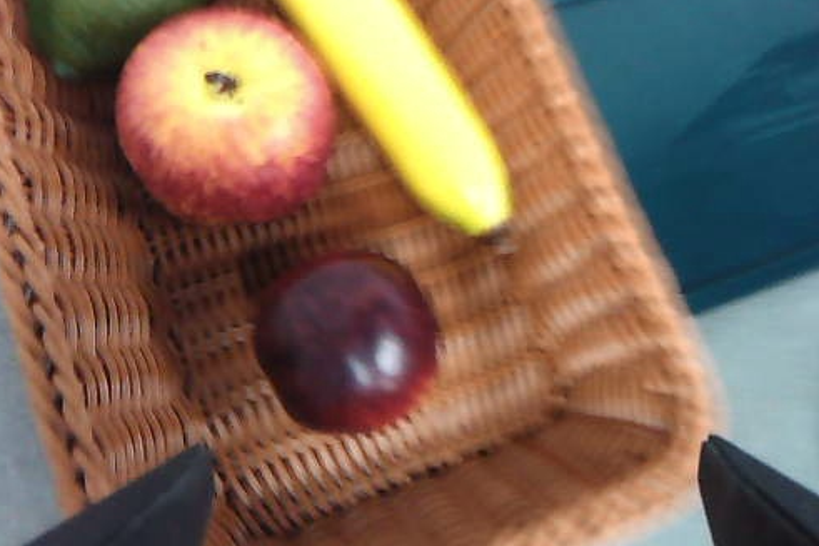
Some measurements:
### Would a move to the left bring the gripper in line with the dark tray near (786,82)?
No

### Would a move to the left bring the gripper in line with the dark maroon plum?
Yes

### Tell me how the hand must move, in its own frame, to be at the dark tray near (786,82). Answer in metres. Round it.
Right: 0.16m, up: 0.03m and forward: 0.27m

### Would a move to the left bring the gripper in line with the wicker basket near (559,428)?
No

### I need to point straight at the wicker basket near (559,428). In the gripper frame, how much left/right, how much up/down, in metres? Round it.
Right: 0.04m and down: 0.08m

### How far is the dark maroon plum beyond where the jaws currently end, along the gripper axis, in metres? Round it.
0.10m

